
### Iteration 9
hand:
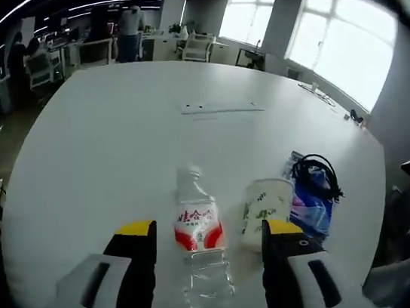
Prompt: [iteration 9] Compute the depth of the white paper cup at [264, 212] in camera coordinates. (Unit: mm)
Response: 153 mm


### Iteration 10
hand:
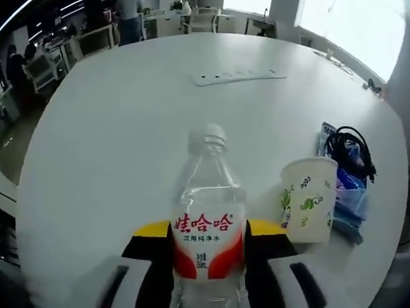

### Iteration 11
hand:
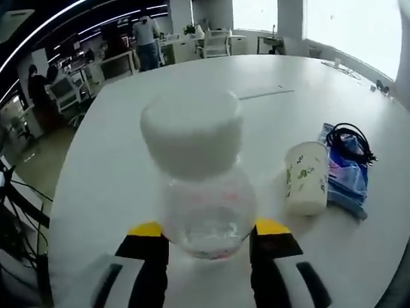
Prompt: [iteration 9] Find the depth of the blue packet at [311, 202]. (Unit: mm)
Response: 199 mm

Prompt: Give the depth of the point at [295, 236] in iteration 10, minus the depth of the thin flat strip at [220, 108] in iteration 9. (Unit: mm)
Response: -317 mm

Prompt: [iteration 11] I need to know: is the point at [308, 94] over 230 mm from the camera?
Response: Yes

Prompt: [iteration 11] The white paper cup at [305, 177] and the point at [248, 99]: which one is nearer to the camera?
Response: The white paper cup at [305, 177]

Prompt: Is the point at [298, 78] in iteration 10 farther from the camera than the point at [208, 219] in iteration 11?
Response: Yes

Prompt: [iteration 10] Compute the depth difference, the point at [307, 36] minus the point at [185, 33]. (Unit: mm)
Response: -639 mm

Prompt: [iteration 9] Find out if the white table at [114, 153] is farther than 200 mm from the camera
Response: Yes

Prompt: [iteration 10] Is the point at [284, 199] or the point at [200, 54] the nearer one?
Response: The point at [284, 199]

